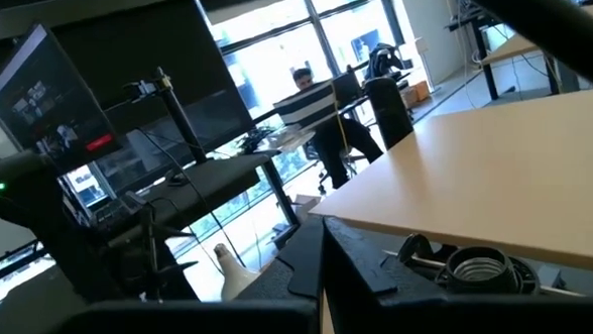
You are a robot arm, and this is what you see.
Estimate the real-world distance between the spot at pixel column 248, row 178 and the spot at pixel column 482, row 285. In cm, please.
Best guess: 76.2 cm.
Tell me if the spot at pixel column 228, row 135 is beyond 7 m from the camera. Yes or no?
no
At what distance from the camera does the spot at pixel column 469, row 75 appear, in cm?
It's about 452.7 cm away.
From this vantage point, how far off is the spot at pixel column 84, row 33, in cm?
The camera is 265.6 cm from the spot at pixel column 84, row 33.
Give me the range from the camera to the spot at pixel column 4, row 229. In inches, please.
About 82.5 in from the camera.
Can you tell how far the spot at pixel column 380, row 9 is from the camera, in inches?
Estimated at 181.9 in.
